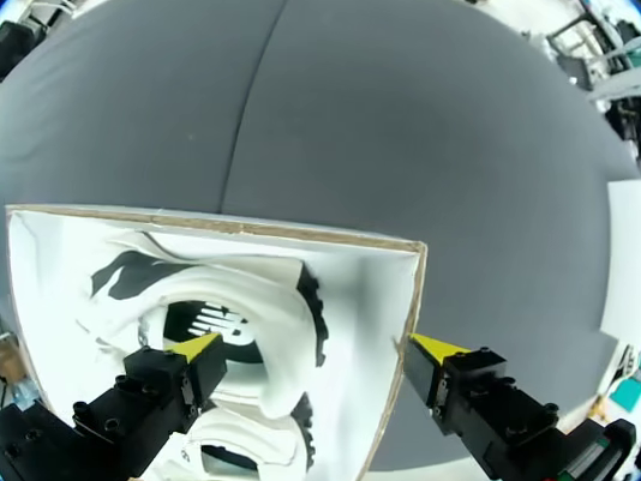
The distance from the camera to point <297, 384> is 5.9 inches.
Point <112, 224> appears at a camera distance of 4.2 inches.
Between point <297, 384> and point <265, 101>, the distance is 9.0 inches.
